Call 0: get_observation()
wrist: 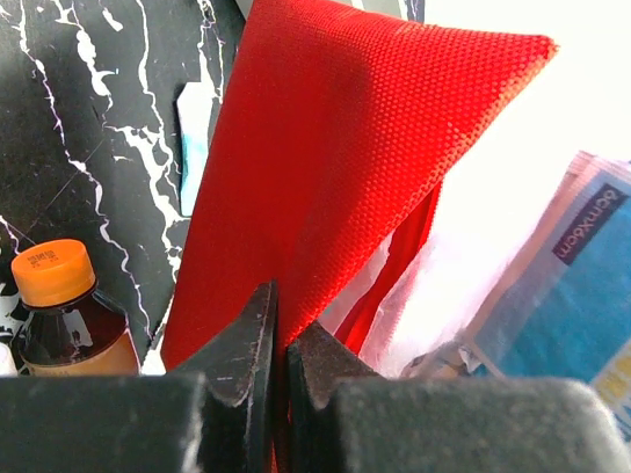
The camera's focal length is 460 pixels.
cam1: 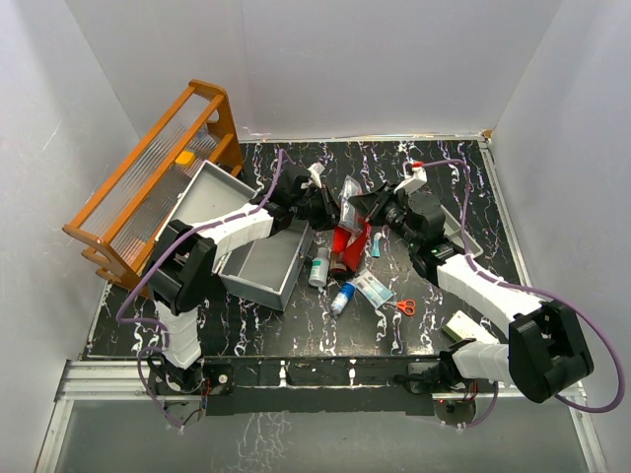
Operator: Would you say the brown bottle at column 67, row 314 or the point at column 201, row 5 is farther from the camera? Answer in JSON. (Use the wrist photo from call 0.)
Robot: {"estimate": "point at column 201, row 5"}
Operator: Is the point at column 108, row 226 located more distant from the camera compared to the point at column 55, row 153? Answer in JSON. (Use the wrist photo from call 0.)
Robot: {"estimate": true}
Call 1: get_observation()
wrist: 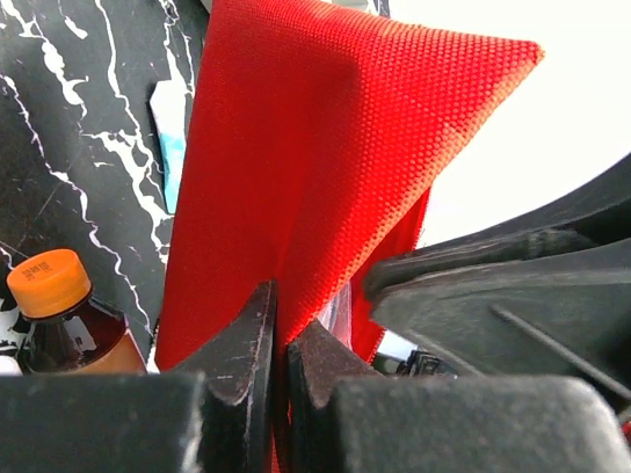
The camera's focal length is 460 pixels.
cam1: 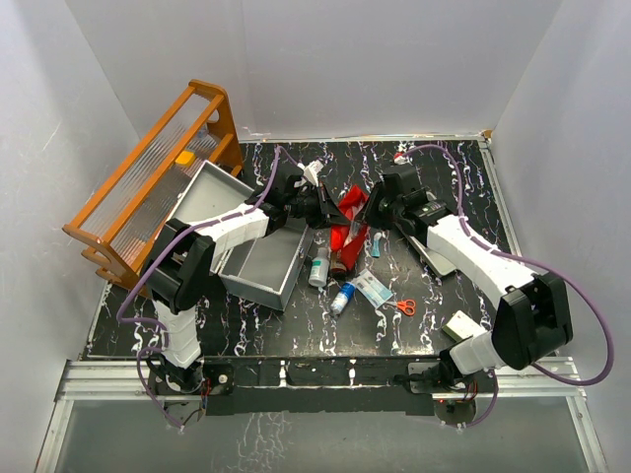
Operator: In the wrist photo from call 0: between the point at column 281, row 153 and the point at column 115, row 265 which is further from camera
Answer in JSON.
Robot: {"estimate": "point at column 115, row 265"}
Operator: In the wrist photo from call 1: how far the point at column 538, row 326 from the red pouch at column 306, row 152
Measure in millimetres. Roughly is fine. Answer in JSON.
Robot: {"estimate_mm": 89}
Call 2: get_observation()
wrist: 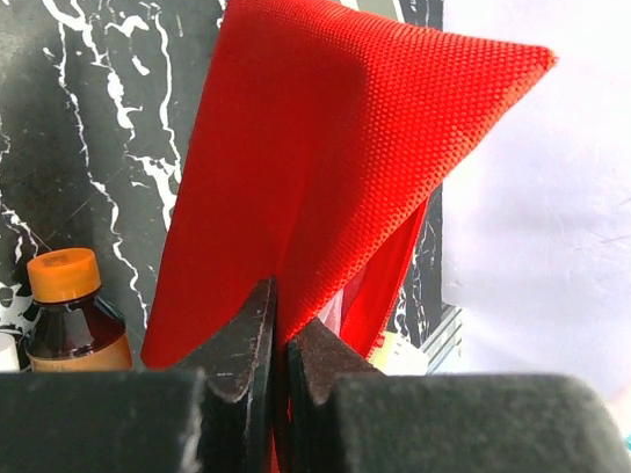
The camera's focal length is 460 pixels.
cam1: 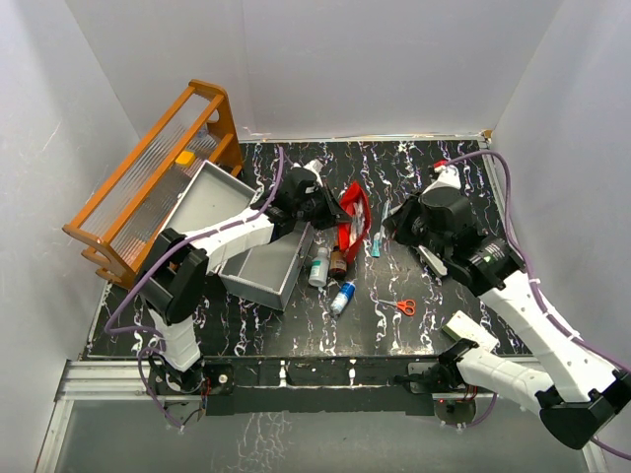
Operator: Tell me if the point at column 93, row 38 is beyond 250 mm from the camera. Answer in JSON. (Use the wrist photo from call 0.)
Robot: {"estimate": false}
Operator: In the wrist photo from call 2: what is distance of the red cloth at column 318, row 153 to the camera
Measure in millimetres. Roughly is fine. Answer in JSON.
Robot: {"estimate_mm": 108}
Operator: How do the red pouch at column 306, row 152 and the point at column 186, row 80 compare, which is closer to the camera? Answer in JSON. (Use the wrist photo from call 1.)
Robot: {"estimate": "red pouch at column 306, row 152"}
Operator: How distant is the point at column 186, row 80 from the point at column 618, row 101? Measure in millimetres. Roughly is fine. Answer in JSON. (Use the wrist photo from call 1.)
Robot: {"estimate_mm": 478}
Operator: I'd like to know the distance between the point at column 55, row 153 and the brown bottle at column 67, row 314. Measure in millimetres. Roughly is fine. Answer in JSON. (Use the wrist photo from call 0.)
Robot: {"estimate_mm": 71}
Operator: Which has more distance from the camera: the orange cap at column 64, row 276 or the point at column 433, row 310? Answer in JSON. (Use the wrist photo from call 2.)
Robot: {"estimate": "point at column 433, row 310"}
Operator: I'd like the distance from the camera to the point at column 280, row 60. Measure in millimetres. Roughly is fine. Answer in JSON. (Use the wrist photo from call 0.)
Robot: {"estimate_mm": 130}
